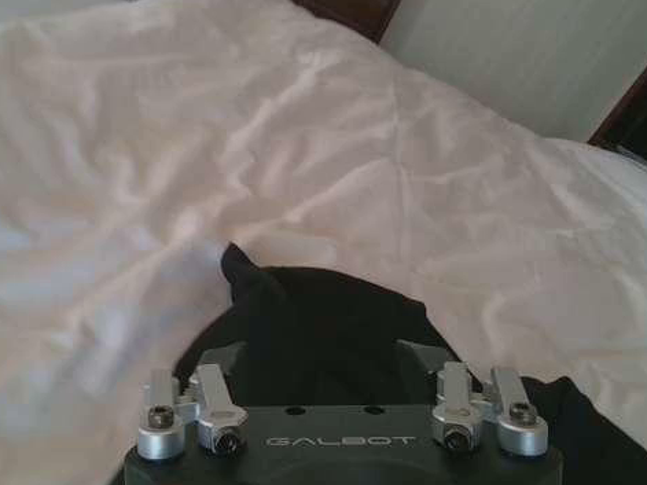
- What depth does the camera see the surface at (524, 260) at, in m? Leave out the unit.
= 0.672
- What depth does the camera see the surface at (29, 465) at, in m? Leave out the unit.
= 0.231
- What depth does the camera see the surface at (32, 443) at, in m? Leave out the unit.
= 0.239
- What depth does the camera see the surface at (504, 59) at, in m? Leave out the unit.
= 3.291
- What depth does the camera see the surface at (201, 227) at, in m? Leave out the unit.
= 0.405
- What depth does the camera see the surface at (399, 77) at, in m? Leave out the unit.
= 1.241
